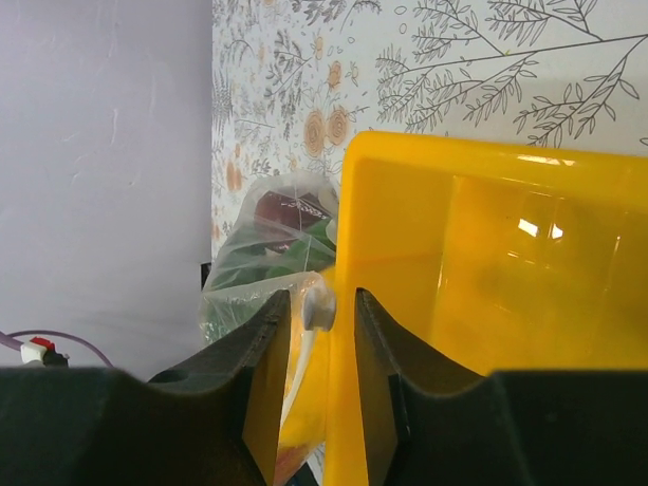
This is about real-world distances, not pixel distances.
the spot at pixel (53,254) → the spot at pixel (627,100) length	30.7 in
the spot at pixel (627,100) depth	5.6 in
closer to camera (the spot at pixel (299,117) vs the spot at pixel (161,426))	the spot at pixel (161,426)
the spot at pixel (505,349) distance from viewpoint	7.7 in
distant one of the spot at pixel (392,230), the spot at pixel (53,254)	the spot at pixel (53,254)
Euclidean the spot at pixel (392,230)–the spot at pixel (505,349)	3.1 in
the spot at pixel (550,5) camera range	6.5 in
